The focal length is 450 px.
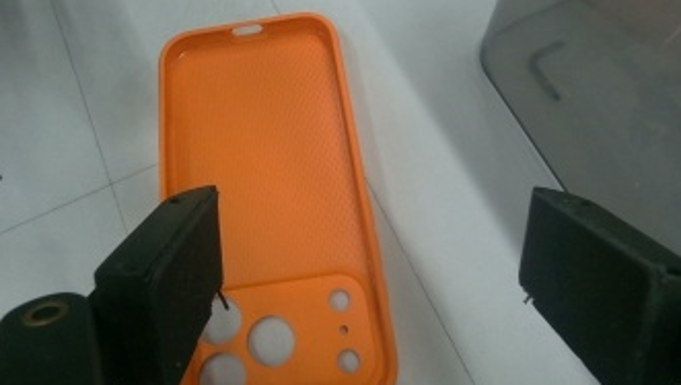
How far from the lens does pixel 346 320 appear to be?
0.155m

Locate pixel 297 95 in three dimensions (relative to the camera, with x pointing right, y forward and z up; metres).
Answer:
(-0.018, 0.184, 0.040)

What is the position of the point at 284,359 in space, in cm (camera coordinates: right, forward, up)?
(-1.9, 15.5, -5.8)

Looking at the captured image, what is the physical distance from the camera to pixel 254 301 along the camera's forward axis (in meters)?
0.159

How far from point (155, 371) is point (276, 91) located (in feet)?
0.455

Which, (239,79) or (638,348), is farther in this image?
(239,79)

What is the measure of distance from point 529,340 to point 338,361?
66 millimetres

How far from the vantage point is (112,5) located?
20.4 centimetres

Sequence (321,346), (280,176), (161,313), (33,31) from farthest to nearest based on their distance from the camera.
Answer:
(33,31), (280,176), (321,346), (161,313)

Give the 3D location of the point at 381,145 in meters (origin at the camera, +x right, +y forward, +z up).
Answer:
(0.016, 0.179, 0.019)

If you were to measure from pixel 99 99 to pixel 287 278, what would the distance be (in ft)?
0.372

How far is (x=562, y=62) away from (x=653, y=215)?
2.69 inches

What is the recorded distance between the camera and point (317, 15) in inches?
7.29

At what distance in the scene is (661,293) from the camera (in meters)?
0.065

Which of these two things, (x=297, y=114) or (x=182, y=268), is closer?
(x=182, y=268)

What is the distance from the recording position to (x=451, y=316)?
0.158 m

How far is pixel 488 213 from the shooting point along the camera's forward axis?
0.554ft

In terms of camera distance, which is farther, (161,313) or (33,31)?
(33,31)

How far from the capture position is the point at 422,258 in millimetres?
165

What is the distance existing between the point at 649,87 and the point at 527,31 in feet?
0.170

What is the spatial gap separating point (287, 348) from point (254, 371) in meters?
0.013

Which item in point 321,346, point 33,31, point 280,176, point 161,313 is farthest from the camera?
point 33,31

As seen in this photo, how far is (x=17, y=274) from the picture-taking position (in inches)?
6.58
